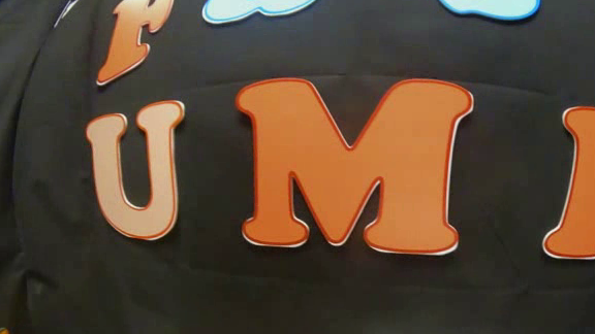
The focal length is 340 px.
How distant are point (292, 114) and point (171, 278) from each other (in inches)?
17.69

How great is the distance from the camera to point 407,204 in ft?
1.60

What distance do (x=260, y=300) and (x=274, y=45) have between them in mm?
522

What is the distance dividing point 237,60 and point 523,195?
0.55m

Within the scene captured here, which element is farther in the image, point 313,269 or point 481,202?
point 313,269

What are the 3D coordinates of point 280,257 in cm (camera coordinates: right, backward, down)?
(-3.3, -55.7, 17.5)

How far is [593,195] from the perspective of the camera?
395mm

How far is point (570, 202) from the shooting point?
1.340 feet

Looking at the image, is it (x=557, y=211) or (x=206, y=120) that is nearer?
(x=557, y=211)

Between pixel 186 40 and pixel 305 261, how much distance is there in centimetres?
54.1

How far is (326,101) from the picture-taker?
520 mm

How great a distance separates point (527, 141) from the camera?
1.422 ft

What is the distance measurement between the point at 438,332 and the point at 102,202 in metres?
0.77

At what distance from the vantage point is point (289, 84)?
527 millimetres

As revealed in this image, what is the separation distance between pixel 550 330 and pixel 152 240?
83.1 centimetres

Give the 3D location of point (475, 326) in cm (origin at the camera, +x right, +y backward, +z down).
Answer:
(31.3, -46.4, 31.8)

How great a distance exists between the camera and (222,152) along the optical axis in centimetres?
57.3

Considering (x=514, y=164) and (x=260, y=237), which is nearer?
(x=514, y=164)

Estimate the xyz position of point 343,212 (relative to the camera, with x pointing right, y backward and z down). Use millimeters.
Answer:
(72, -516, 82)

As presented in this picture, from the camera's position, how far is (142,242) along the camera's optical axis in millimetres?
649

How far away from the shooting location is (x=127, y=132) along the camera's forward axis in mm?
637
